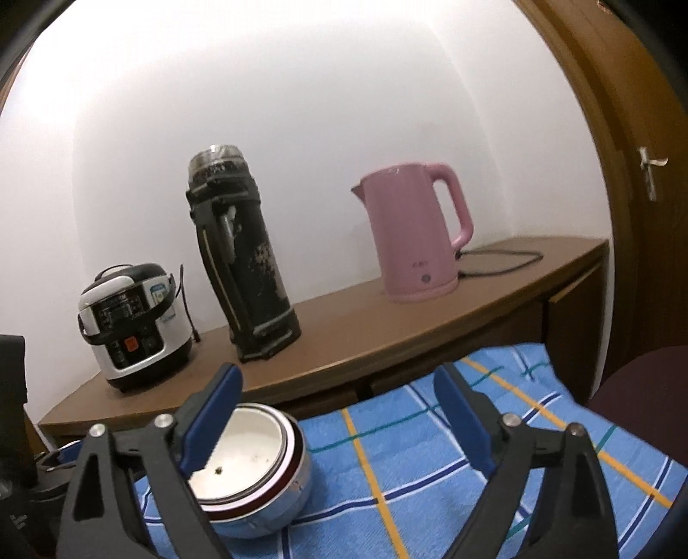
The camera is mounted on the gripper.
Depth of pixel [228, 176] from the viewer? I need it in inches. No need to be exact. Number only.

13

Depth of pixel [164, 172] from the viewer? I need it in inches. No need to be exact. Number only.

22

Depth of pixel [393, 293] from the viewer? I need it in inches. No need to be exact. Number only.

18

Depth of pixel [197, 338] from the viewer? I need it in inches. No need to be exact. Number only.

22

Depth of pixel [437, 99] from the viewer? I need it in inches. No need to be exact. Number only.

26

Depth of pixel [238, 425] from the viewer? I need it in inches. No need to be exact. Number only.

8

